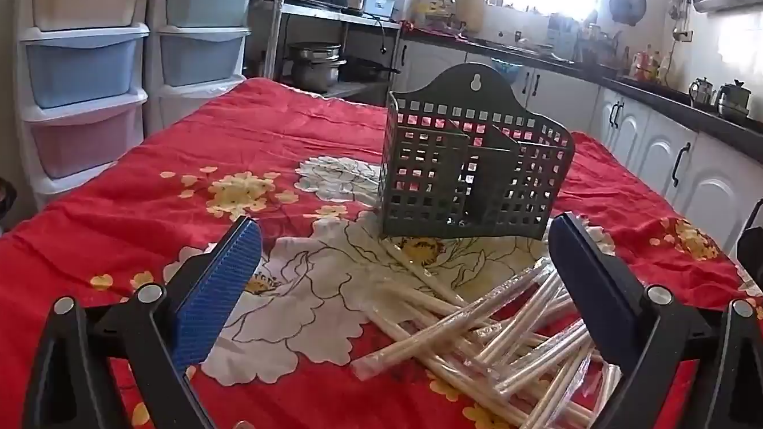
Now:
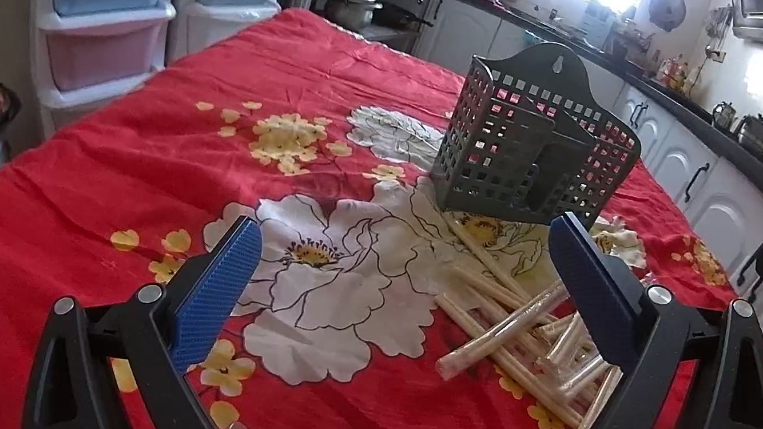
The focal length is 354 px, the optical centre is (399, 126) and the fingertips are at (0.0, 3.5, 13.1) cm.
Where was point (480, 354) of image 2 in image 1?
[400, 357]
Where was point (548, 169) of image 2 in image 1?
[484, 182]
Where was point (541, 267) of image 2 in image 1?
[485, 276]
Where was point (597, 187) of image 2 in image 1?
[541, 190]
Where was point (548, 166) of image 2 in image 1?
[483, 180]
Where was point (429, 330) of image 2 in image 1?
[357, 341]
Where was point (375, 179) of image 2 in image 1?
[315, 218]
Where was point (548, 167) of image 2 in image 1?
[484, 181]
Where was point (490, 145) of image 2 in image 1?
[411, 170]
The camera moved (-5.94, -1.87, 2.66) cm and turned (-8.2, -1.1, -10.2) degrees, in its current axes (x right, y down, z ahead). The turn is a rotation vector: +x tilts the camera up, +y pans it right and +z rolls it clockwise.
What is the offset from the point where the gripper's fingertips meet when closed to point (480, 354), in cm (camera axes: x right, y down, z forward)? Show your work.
Match in image 1: (400, 357)
Lens distortion: too large to triangulate
Estimated depth ≈ 15.4 cm
Right of the camera ≈ 4.2 cm
Down from the camera ≈ 11.9 cm
Offset = (right, down, depth) − fingertips = (4.2, 11.9, 15.4) − (0.0, 3.5, 13.1) = (4.2, 8.4, 2.3) cm
Would the fingertips close on that exact spot? no
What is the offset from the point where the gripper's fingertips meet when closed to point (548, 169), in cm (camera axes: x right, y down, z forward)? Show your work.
Match in image 1: (484, 182)
Lens distortion: too large to triangulate
Estimated depth ≈ 28.8 cm
Right of the camera ≈ 13.0 cm
Down from the camera ≈ 3.7 cm
Offset = (right, down, depth) − fingertips = (13.0, 3.7, 28.8) − (0.0, 3.5, 13.1) = (13.0, 0.2, 15.7) cm
Would the fingertips close on that exact spot? no
